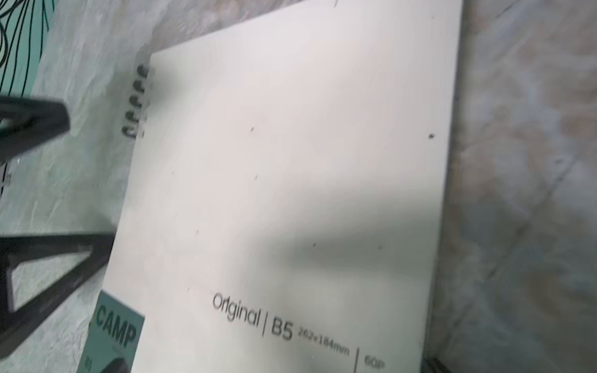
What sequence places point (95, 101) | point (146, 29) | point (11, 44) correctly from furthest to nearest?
1. point (11, 44)
2. point (95, 101)
3. point (146, 29)

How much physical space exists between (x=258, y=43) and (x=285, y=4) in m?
0.022

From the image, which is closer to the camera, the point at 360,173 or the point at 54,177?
the point at 360,173

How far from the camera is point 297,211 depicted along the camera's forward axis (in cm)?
13.5

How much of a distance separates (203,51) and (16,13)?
464 millimetres

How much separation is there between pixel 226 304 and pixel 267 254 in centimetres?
2.8

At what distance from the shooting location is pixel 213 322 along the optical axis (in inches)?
5.81

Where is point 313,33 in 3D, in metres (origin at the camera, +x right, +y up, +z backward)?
(0.006, 0.062, -0.154)

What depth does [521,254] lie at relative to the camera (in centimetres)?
9.9

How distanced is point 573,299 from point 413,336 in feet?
0.128

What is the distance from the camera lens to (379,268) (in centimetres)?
11.5

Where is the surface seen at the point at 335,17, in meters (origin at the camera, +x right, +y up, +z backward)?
(0.015, 0.066, -0.149)

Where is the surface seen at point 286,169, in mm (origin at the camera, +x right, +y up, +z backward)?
(-5, 6, -142)

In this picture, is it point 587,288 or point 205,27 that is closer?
point 587,288

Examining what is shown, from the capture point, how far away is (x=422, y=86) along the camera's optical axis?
120 mm

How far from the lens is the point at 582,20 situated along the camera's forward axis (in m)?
0.103

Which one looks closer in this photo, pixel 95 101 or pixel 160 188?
pixel 160 188

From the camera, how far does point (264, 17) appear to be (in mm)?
175

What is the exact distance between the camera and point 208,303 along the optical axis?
0.498 ft

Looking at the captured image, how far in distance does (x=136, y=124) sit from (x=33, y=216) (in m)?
0.177

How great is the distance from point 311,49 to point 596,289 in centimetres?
11.8

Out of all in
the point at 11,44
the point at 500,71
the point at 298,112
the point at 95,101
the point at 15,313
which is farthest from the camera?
the point at 11,44

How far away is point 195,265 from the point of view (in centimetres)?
16.1
